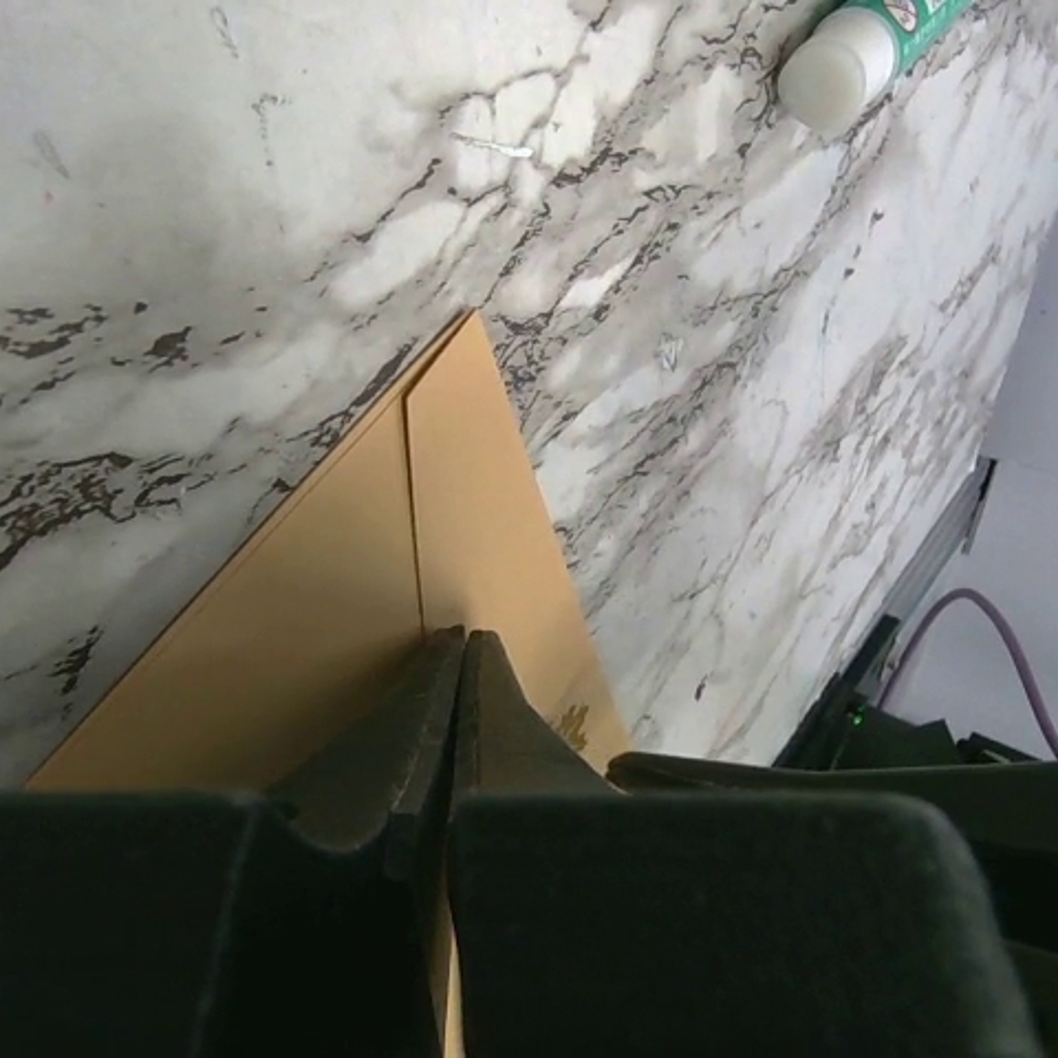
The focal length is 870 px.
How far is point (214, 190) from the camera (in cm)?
8.9
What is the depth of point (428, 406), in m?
0.127
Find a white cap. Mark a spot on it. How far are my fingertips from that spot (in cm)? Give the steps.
Where the fingertips would meet: at (464, 649), depth ≈ 14.9 cm
White cap: at (840, 67), depth ≈ 16.8 cm
Forward = object depth - fingertip depth = 16.8 - 14.9 = 1.9 cm
Right of the fingertips ≈ 7.3 cm
Down from the fingertips ≈ -11.2 cm
Distance = √(forward² + right² + down²) = √(1.9² + 7.3² + (-11.2)²) = 13.5 cm
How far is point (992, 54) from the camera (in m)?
0.300
